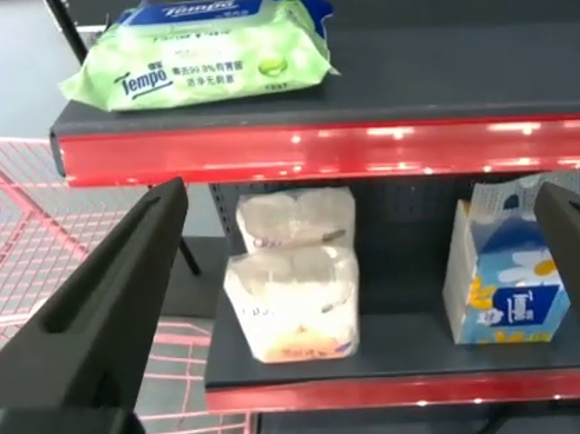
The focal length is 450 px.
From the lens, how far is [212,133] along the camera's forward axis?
1.152 ft

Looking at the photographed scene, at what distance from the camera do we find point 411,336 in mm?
669

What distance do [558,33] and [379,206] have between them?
0.437 meters

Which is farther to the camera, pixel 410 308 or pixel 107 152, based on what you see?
pixel 410 308

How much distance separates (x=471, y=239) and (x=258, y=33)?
357 millimetres

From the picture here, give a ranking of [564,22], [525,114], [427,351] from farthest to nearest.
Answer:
[427,351]
[564,22]
[525,114]

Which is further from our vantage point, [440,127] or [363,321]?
[363,321]

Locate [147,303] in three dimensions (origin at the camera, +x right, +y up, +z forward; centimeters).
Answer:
(-3.1, -1.9, 10.3)

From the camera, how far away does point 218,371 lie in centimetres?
69.3

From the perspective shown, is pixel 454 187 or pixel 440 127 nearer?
pixel 440 127

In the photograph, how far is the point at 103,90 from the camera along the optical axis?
35.8 cm

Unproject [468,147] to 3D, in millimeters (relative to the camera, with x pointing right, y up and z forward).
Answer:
(133, 52, 326)

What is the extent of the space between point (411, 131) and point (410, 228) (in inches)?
19.43

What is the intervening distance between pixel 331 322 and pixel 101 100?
0.400m

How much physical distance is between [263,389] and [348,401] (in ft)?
0.415

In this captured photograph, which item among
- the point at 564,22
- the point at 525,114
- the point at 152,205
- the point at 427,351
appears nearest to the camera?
the point at 152,205

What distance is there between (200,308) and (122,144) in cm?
104.0

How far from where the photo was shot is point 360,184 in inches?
29.85

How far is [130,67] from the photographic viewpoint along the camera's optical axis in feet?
1.149

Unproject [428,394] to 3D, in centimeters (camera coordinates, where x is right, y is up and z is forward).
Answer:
(20.2, -26.1, 64.4)

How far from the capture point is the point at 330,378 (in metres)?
0.651

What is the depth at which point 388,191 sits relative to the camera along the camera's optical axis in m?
0.764

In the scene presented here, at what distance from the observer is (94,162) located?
375mm
